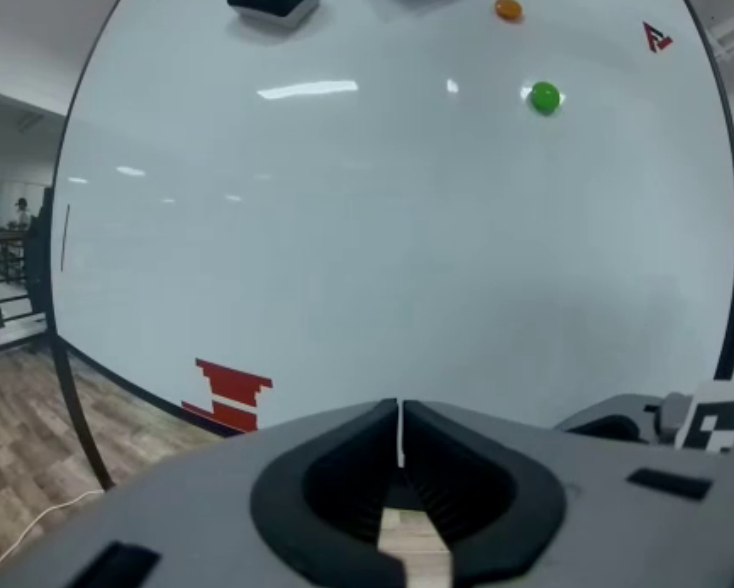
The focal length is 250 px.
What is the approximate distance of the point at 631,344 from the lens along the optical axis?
185mm

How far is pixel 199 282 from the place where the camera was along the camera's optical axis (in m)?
0.27

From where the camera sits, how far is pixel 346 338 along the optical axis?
0.24m

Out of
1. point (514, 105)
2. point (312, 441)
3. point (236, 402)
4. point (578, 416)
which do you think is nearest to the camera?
point (312, 441)

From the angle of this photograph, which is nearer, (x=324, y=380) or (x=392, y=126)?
(x=392, y=126)

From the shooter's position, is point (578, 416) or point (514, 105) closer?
point (514, 105)

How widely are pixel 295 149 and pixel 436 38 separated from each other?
182mm

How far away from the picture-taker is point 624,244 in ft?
0.57

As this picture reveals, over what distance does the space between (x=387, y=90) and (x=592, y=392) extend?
36.9cm

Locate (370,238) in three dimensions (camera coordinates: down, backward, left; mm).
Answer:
(-49, -221, -2)

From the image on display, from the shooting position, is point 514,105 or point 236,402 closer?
point 514,105

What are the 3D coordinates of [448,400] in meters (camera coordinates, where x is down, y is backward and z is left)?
(0.105, -0.232, -0.077)

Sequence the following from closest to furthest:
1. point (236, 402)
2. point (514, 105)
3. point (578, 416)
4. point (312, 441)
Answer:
point (312, 441)
point (514, 105)
point (578, 416)
point (236, 402)

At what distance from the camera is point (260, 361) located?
0.27 metres

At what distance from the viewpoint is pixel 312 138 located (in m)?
0.22

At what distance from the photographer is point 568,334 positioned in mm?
199

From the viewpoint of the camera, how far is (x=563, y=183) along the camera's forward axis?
0.18 meters

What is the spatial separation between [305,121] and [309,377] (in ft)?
0.83

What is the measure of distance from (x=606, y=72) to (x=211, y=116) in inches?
17.46

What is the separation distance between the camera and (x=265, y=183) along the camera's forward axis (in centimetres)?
23.3

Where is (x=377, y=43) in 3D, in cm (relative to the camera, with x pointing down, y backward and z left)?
(-24.9, -18.9, -0.2)

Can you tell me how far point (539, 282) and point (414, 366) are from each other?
13.9cm

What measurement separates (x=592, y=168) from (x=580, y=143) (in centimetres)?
2.7
